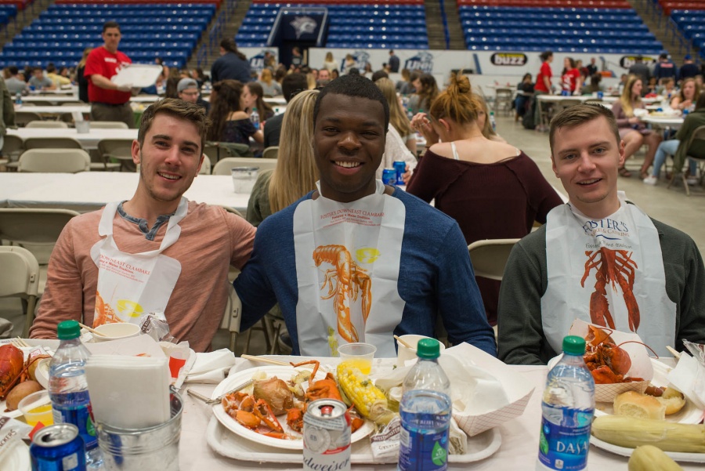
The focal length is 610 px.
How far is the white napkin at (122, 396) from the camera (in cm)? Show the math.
Opposite edges: (88, 390), (170, 390)
Real size ~ 13.2 cm
Size in the image = 170 - 88 = 82 px
Depth = focal length * real size / size in the image = 610 * 13.2 / 82 = 98.2 cm
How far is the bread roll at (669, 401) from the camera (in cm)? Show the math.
Opposite edges: (666, 387), (678, 412)
Real size ~ 6.0 cm
Size in the image = sqrt((678 - 666)**2 + (412 - 387)**2) = 28 px
Depth = focal length * real size / size in the image = 610 * 6.0 / 28 = 130.7 cm
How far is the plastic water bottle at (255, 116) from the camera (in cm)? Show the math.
Opposite edges: (254, 107), (257, 128)
Real size ~ 23.3 cm
Size in the image = sqrt((257 - 254)**2 + (128 - 107)**2) = 21 px
Depth = focal length * real size / size in the image = 610 * 23.3 / 21 = 676.8 cm
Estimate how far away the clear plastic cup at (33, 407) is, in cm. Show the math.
Opposite edges: (45, 389), (45, 426)
Real size ~ 7.8 cm
Size in the image = 426 - 389 = 37 px
Depth = focal length * real size / size in the image = 610 * 7.8 / 37 = 128.6 cm
